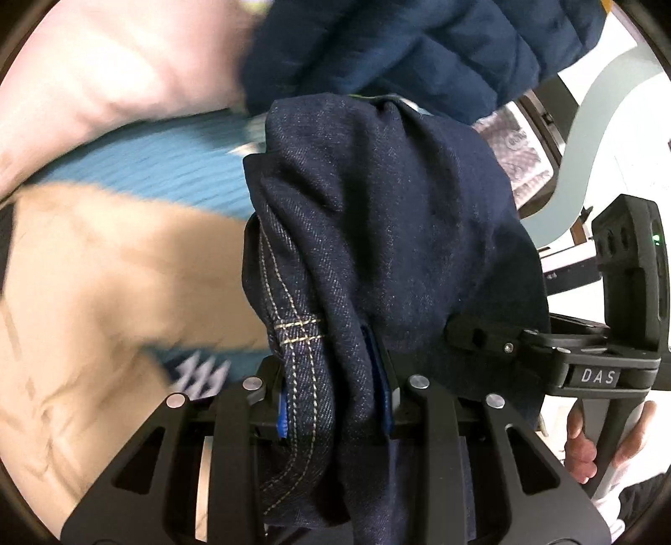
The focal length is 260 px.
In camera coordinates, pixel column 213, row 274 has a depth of 28.1 cm.
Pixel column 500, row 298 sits 15.7 cm from the camera.
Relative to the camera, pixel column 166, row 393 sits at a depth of 22.2 cm.
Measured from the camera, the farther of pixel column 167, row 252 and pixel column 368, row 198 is pixel column 167, row 252.
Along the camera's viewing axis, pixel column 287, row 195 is 10.5 cm out.
